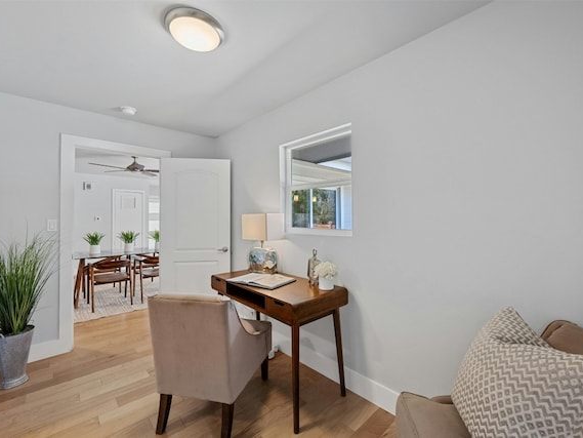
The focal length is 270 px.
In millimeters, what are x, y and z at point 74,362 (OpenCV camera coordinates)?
(-1890, 1254, 2483)

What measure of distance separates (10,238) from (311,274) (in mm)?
2613

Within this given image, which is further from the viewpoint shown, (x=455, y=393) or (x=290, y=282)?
(x=290, y=282)

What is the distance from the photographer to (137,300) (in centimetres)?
431

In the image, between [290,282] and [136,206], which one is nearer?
[290,282]

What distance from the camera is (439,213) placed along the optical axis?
154cm

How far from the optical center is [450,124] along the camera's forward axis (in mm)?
1493

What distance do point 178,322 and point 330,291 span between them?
968 millimetres

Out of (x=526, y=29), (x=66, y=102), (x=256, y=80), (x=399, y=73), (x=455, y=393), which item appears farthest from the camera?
(x=66, y=102)

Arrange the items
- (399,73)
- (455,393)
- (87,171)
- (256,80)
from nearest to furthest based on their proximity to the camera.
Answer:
(455,393) < (399,73) < (256,80) < (87,171)

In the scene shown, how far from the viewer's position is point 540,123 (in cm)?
120

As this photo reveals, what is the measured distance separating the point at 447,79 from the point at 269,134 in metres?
1.66

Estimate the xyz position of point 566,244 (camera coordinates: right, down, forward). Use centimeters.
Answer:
(119, 11, 114)

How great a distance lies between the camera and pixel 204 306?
4.71 ft

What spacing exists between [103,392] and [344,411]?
1.72 metres

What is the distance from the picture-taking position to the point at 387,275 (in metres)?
1.78

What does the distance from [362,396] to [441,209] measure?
4.58 feet

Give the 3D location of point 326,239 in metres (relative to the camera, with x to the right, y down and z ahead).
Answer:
(0.29, 0.16, 2.19)

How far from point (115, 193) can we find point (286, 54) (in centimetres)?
574

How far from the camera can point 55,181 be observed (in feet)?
8.73

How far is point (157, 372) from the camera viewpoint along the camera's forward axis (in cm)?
158

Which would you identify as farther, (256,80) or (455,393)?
(256,80)

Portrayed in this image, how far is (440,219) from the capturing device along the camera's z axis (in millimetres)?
1535
